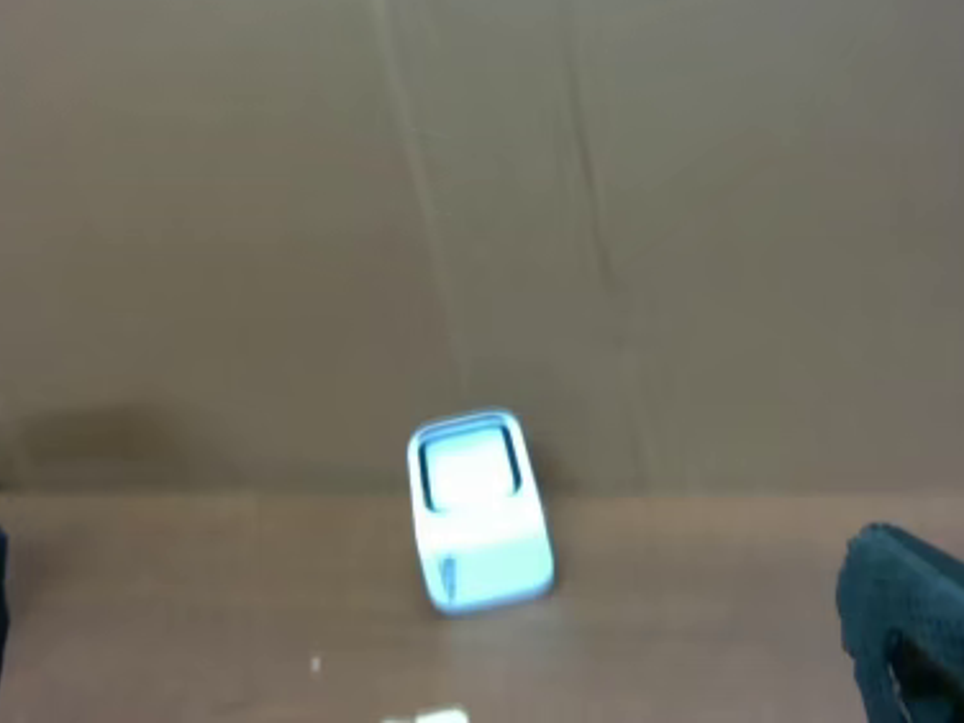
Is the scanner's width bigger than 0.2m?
No.
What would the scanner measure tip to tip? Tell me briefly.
The estimate for the length of the scanner is 0.145m.
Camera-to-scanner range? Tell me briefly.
The camera sees the scanner at a depth of 0.583m.
